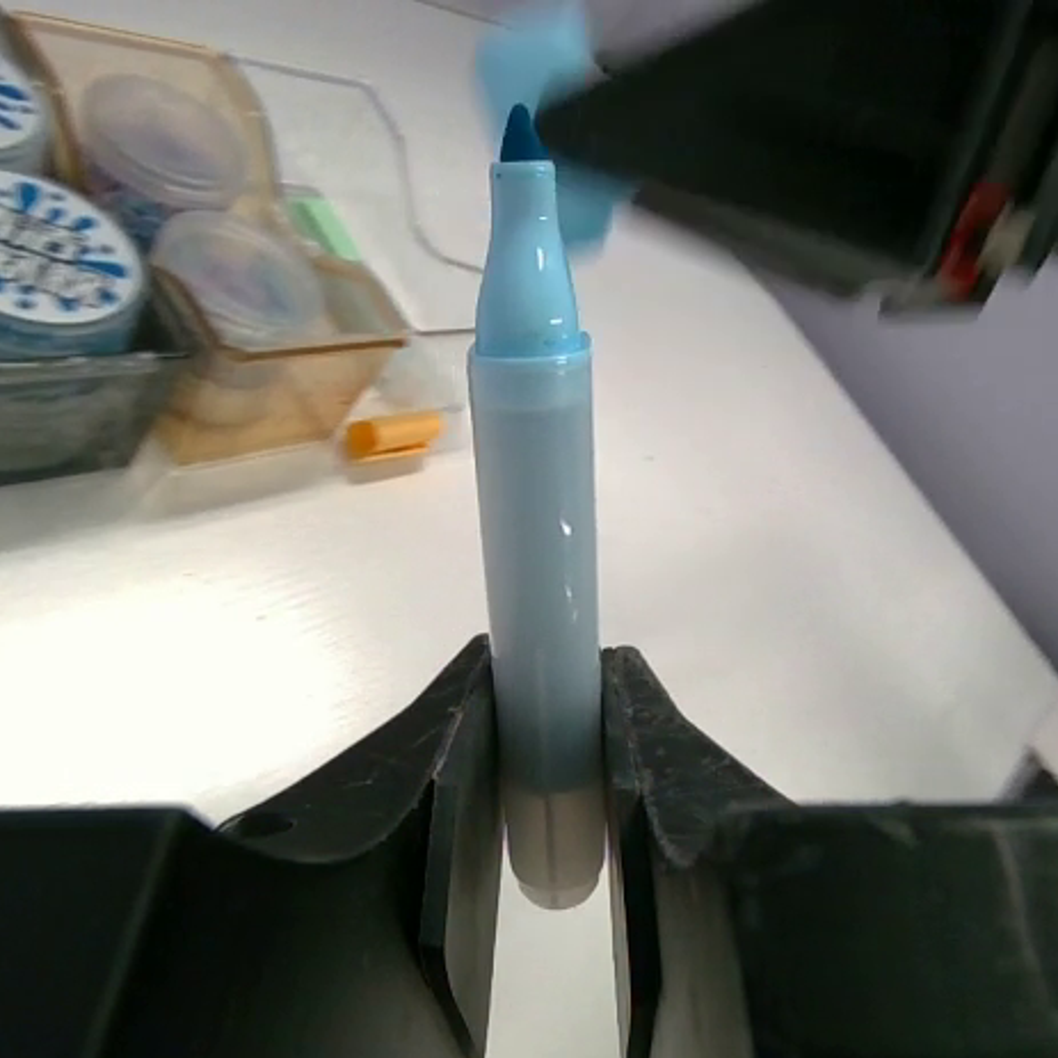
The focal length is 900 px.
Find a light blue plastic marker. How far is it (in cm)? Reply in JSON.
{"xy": [531, 353], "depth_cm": 9.7}
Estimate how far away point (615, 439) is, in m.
0.509
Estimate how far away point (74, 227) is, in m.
0.263
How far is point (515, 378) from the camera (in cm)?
9.8
